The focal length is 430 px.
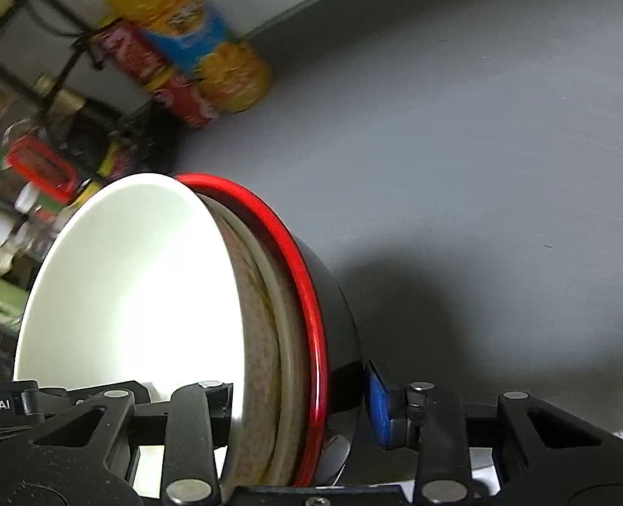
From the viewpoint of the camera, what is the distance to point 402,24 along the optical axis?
36.2cm

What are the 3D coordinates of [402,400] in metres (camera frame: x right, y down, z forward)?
(0.022, 0.035, 0.098)

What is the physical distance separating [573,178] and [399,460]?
0.659ft

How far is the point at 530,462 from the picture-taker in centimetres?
5.9

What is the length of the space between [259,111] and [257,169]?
0.293 feet

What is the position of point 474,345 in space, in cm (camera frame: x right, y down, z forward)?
(9.1, 5.2, 22.7)

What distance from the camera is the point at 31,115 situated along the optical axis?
35.1 cm

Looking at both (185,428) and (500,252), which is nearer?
(185,428)

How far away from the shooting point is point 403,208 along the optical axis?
0.921 ft

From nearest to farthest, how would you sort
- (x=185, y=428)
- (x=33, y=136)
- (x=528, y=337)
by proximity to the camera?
(x=185, y=428) → (x=528, y=337) → (x=33, y=136)

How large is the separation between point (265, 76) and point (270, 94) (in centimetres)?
2.5

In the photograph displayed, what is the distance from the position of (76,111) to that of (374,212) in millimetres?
360

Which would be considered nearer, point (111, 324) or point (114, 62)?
point (111, 324)

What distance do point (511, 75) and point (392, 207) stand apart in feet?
0.470

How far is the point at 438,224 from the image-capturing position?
266mm

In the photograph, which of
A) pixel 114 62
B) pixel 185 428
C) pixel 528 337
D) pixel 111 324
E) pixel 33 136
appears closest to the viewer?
pixel 185 428

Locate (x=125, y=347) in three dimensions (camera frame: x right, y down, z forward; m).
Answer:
(-0.086, 0.043, 0.184)

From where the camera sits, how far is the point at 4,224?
48.8cm

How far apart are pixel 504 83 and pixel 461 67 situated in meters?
0.040

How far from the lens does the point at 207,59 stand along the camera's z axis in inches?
16.30

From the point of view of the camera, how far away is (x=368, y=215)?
29.1cm

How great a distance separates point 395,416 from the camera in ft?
0.310

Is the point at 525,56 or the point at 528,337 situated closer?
the point at 528,337
